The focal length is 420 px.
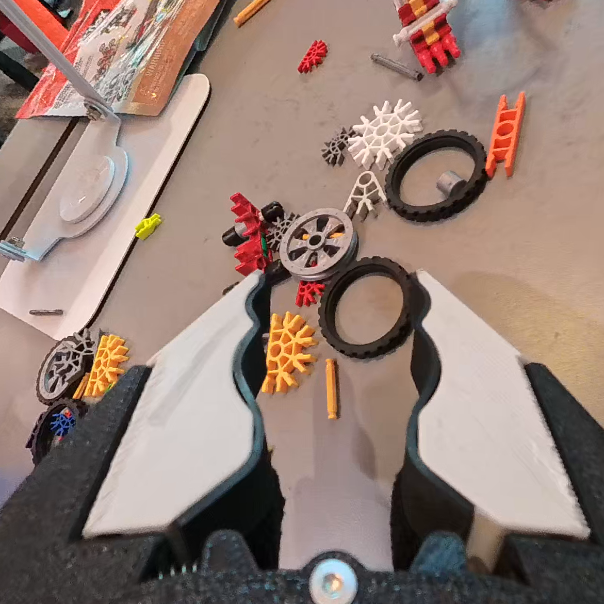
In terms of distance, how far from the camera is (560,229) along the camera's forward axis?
14.5 centimetres

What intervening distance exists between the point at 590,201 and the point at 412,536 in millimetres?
134

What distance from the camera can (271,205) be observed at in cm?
22.6

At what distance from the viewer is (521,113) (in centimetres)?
16.8

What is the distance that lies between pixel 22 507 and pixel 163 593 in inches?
1.22

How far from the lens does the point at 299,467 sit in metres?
0.17

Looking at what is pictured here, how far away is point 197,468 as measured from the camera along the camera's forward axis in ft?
0.23

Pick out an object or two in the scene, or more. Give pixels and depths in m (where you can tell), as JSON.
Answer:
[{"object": "short yellow rod", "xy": [331, 388], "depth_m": 0.168}, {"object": "white snowflake", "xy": [386, 135], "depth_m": 0.205}, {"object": "small red connector", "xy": [308, 291], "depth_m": 0.195}, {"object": "white board", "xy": [157, 165], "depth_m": 0.323}, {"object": "black tyre ring", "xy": [361, 352]}, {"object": "yellow snowflake connector", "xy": [286, 352], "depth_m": 0.187}]

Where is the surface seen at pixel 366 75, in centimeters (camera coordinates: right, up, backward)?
(3.9, 12.7, -23.8)

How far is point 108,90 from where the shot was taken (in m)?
0.42

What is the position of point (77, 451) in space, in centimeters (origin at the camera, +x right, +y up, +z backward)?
(-3.8, -2.7, -7.6)

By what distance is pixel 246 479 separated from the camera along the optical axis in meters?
0.07

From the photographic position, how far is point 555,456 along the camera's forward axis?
6.6cm
